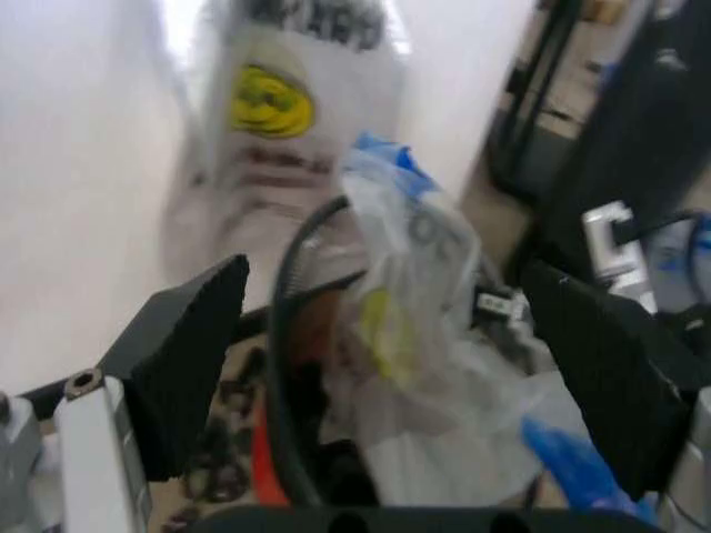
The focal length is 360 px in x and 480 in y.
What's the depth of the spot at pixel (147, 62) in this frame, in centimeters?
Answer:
approximately 35.9 cm
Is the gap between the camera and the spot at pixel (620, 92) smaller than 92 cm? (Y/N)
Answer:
Y
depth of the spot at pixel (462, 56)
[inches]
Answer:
approximately 23.7 in
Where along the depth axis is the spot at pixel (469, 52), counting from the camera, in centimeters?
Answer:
approximately 60.6 cm
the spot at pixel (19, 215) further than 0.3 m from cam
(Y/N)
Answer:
Y
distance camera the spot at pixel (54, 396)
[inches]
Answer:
approximately 19.7 in
